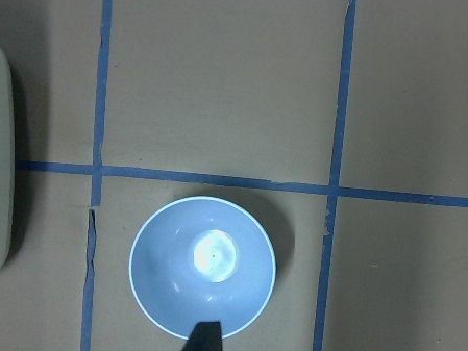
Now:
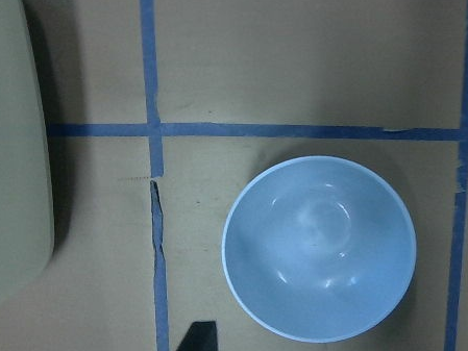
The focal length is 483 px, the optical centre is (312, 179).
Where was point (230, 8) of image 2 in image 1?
[161, 86]
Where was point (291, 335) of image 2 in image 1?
[177, 334]
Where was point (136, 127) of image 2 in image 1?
[83, 167]
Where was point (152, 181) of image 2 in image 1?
[91, 210]
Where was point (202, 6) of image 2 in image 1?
[141, 83]
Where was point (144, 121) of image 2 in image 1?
[90, 163]
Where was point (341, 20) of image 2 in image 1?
[242, 100]
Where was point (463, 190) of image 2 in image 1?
[329, 233]
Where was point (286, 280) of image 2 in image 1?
[181, 293]
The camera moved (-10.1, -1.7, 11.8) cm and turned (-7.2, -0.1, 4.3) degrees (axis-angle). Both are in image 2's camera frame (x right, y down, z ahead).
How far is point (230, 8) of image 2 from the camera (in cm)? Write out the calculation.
Match in image 1: (161, 86)
Lens distortion: small
With the camera's turn undone = (161, 86) rotated by (7.2, 0.1, -4.3) degrees = (148, 33)
Disparity in x = 148 − 230 = -82 px
Pixels from centre = 148 − 312 = -164 px
Depth = (focal length × move right − pixels from centre × move ahead) / disparity = (483 × (-10.1) − (-164) × 11.8) / (-82) = (-4878.3 − (-1935.2)) / (-82) = -2943.1 / (-82) = 35.9 cm
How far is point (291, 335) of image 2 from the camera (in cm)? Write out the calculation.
Match in image 1: (177, 334)
Lens distortion: small
With the camera's turn undone = (177, 334) rotated by (7.2, 0.1, -4.3) degrees = (192, 279)
Disparity in x = 192 − 291 = -99 px
Pixels from centre = 192 − 312 = -120 px
Depth = (focal length × move right − pixels from centre × move ahead) / disparity = (483 × (-10.1) − (-120) × 11.8) / (-99) = (-4878.3 − (-1416)) / (-99) = -3462.3 / (-99) = 35.0 cm
